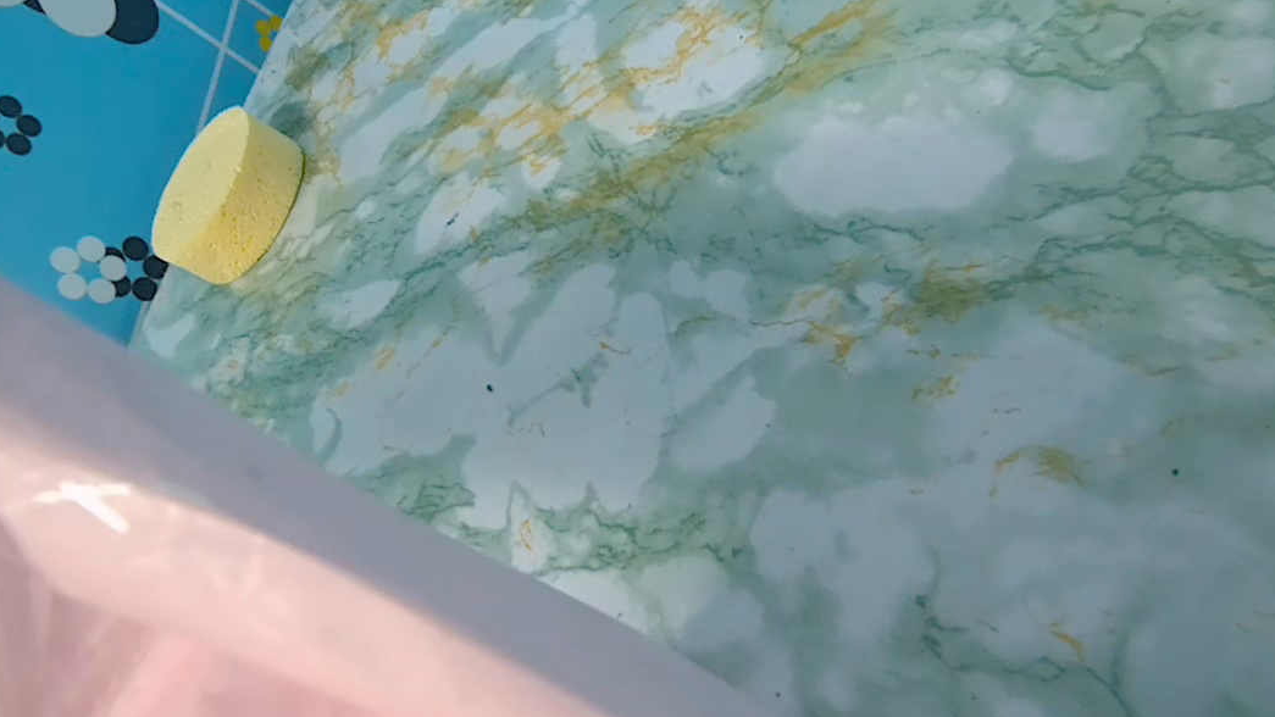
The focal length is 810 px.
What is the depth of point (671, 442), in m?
0.278
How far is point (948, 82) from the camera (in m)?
0.268
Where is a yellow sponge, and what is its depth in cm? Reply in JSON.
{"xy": [232, 185], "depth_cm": 47.5}
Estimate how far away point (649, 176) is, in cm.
33.2
